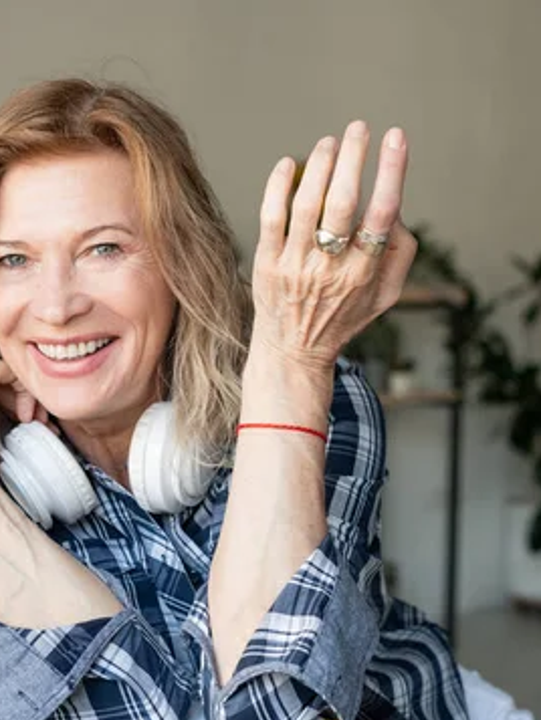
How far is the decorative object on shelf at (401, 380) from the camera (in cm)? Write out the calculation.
Edges: (401, 358), (401, 397)
True size ≈ 13.0 cm
Size in pixels = 397 - 358 = 39 px
Focal length ≈ 1520 px
Depth = focal length × true size / size in pixels = 1520 × 13.0 / 39 = 506.7 cm
